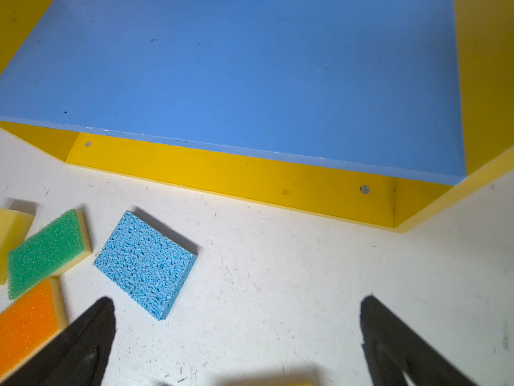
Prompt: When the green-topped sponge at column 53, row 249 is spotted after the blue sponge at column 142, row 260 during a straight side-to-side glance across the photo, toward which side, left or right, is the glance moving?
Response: left

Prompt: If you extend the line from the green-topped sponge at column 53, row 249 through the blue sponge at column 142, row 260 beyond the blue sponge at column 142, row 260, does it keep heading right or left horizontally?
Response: right

